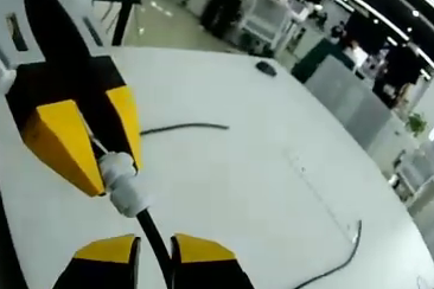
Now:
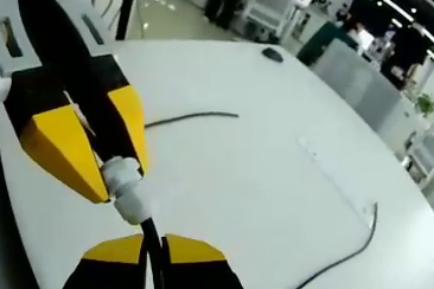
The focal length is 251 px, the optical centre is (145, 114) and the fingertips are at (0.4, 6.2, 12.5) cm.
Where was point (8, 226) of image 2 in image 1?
out of view
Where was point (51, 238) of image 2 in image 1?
[41, 240]
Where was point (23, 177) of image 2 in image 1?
[17, 177]
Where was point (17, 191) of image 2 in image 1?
[9, 192]
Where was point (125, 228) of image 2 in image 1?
[114, 230]
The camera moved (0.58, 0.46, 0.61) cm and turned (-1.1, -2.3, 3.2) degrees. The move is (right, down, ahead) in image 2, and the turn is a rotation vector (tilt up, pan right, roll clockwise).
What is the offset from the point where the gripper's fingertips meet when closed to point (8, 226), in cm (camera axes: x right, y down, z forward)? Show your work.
Match in image 1: out of view, so can't triangulate
Depth ≈ 25.5 cm
Right of the camera ≈ -16.9 cm
Down from the camera ≈ 13.9 cm
From the fingertips = (right, down, depth) - fingertips = (-16.9, 13.9, 25.5) - (0.4, 6.2, 12.5) = (-17.3, 7.7, 13.0) cm
Is that point where the fingertips would close? no
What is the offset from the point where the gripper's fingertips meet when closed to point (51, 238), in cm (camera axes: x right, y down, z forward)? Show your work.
Match in image 1: (41, 240)
Lens distortion: too large to triangulate
Depth ≈ 24.9 cm
Right of the camera ≈ -10.8 cm
Down from the camera ≈ 14.3 cm
From the fingertips = (right, down, depth) - fingertips = (-10.8, 14.3, 24.9) - (0.4, 6.2, 12.5) = (-11.2, 8.1, 12.4) cm
Is that point where the fingertips would close? no
